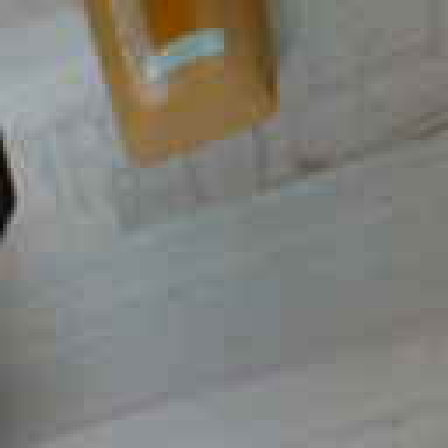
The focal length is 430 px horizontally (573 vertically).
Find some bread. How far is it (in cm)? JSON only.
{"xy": [183, 71], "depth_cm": 10.3}
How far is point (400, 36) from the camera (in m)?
0.129
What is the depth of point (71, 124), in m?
0.134
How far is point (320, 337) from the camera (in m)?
0.177
